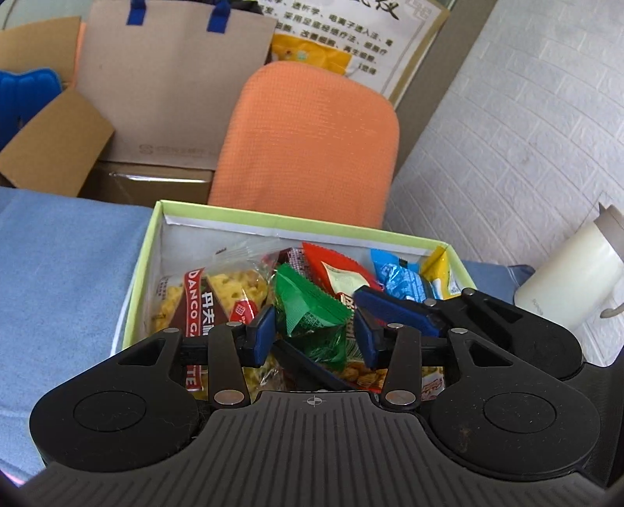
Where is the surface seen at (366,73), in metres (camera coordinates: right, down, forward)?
(0.149, -0.528, 0.781)

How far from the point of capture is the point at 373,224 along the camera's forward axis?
0.661m

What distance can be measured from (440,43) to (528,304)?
800mm

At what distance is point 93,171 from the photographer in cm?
50.0

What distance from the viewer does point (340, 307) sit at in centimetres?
15.4

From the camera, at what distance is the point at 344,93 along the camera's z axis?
51.5 cm

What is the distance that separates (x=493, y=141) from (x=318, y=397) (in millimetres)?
817

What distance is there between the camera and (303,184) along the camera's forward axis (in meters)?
0.576

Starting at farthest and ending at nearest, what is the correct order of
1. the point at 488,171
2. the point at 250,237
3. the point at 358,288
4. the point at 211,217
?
1. the point at 488,171
2. the point at 250,237
3. the point at 211,217
4. the point at 358,288

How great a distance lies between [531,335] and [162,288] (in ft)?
0.772

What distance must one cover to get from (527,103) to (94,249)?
0.888 m

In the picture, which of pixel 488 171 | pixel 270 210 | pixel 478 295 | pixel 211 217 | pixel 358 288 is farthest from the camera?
pixel 488 171

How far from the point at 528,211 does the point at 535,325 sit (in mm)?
577

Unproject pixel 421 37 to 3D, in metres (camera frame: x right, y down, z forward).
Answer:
(0.316, -0.637, 0.687)

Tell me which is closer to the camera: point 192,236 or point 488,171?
point 192,236

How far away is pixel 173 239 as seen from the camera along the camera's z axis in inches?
8.05

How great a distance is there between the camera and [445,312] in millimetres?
143

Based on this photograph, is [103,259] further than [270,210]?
No

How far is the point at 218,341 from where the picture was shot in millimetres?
87

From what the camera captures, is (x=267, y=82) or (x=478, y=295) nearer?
(x=478, y=295)

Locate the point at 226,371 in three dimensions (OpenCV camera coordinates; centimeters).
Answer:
(-2.5, 3.4, 7.1)

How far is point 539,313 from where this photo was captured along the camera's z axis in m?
0.374

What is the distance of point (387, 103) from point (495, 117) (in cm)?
34.8
